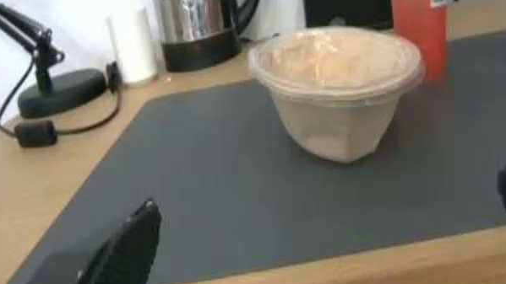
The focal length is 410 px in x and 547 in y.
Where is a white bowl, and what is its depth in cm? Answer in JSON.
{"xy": [327, 110], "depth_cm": 33.4}
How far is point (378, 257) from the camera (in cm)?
26.5
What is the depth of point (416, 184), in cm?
32.8
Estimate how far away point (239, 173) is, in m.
0.395
